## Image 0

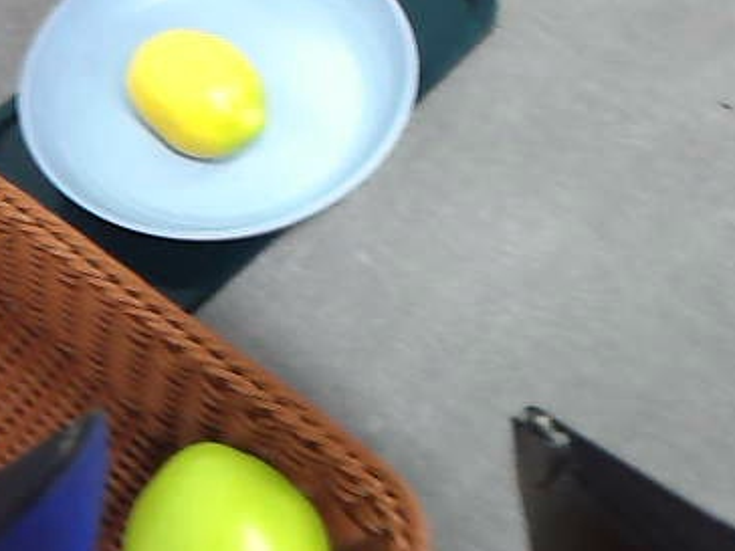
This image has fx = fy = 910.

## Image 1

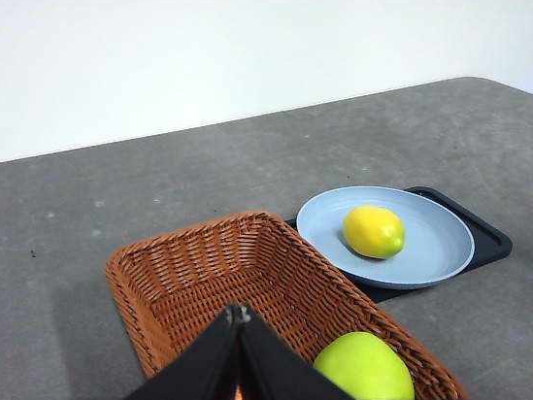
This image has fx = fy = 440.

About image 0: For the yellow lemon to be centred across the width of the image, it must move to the right.
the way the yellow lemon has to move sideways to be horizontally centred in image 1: left.
